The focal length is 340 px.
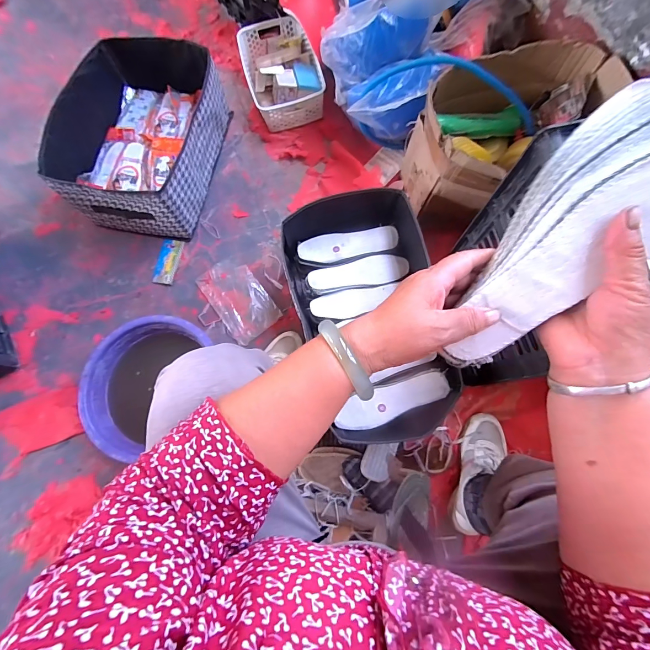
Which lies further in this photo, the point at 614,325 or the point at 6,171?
the point at 6,171

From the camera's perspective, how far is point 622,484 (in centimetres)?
23.3

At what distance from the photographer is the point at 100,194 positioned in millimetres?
761

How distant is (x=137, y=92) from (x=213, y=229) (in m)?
0.47

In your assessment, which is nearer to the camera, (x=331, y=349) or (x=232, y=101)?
(x=331, y=349)

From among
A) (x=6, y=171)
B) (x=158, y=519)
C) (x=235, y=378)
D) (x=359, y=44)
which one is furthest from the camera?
(x=6, y=171)

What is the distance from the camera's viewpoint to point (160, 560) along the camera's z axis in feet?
0.67

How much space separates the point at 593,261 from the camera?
9.55 inches

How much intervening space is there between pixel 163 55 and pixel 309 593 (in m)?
1.16

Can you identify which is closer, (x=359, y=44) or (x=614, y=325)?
(x=614, y=325)

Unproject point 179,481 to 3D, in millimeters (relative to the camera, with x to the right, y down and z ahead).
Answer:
(-103, 111, 238)

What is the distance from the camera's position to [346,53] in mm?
732

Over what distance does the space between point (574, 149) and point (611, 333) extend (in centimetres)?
13.0

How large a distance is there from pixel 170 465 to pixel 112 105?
1.07m

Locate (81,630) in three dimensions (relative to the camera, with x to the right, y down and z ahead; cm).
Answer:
(-11.4, 14.4, 15.8)

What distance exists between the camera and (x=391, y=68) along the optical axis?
0.74 metres

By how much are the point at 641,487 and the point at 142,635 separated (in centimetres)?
31.2

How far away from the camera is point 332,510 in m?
0.69

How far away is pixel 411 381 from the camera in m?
0.66

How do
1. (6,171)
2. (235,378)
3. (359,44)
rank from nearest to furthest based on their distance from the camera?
(235,378)
(359,44)
(6,171)

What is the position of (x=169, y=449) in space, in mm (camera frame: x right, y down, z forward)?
(-117, 94, 253)

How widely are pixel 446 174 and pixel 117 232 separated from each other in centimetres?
83.0

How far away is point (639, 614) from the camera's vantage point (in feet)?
0.75
